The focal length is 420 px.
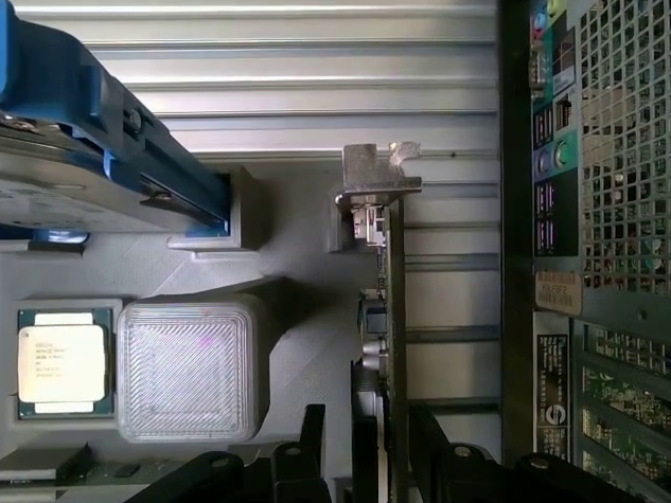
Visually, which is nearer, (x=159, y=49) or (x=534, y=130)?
(x=534, y=130)

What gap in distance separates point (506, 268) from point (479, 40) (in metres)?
0.125

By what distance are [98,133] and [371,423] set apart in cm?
11.7

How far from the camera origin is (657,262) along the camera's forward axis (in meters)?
0.129

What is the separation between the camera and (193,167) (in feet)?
0.457

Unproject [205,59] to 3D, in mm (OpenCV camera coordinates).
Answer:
(-71, -105, 227)

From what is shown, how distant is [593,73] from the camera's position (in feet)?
0.528

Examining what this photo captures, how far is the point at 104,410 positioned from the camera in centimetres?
20.2

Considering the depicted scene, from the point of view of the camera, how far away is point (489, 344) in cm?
22.3

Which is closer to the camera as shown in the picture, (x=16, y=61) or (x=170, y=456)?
(x=16, y=61)

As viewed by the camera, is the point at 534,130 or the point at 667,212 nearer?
the point at 667,212

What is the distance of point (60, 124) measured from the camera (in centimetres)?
7.6

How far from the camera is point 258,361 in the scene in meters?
0.082

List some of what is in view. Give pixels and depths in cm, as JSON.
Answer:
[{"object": "processor", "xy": [64, 361], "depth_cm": 19.8}, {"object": "grey holder", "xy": [295, 253], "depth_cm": 21.8}, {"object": "gpu", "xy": [394, 305], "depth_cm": 13.9}, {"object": "hard drive", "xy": [93, 178], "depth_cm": 10.2}]

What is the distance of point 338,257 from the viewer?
0.218 meters

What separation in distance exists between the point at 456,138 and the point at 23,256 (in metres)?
0.237

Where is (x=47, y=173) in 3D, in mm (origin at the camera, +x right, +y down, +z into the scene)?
(-67, -18, 96)
